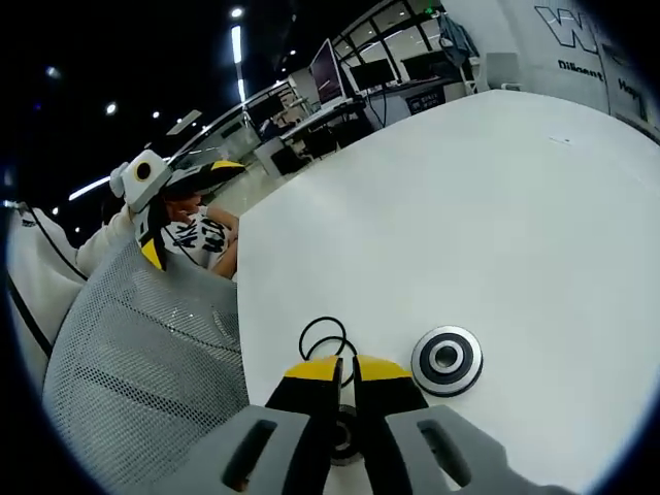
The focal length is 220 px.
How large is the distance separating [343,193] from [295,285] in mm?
178

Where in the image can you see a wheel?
(340, 438)

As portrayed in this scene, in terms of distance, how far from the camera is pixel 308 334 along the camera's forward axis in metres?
0.18

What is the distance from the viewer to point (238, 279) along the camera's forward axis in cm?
29.7

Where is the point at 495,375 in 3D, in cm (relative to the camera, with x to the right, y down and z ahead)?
(9.3, 7.3, 9.0)

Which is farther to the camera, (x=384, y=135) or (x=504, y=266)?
(x=384, y=135)

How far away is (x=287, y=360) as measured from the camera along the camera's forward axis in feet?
0.55

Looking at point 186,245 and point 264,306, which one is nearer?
point 264,306

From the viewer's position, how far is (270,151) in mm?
3399

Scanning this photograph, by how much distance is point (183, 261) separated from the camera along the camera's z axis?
0.828 feet

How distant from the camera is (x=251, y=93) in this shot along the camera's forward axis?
394.3 cm

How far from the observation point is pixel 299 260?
0.856 feet

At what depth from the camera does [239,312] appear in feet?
0.79

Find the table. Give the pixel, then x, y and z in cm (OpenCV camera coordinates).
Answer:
(464, 206), at (13.1, -4.9, 19.9)

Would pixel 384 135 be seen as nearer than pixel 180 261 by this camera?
No

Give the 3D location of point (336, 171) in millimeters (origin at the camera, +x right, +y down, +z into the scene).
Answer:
(-6, -170, 431)

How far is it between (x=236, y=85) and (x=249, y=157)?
183.7 centimetres

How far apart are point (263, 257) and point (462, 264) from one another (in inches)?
10.23

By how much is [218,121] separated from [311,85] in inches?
95.77
